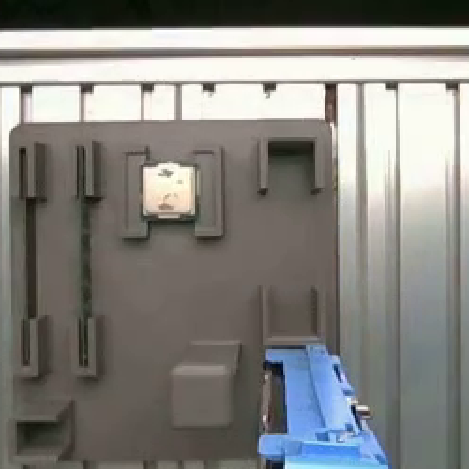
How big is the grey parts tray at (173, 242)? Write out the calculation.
Real span ≈ 21.4 cm
Opposite edges: (173, 122), (176, 457)
Span in pixels = √((176 − 173)² + (457 − 122)²) = 335 px
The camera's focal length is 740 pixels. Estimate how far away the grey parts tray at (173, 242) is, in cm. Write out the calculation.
Depth = focal length × real span ÷ span in pixels = 740 × 21.4 ÷ 335 = 47.3 cm
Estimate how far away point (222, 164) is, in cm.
46.3
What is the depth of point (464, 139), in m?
0.483
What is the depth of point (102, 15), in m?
1.302
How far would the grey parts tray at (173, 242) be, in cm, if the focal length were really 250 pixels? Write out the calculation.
Depth = focal length × real span ÷ span in pixels = 250 × 21.4 ÷ 335 = 16.0 cm
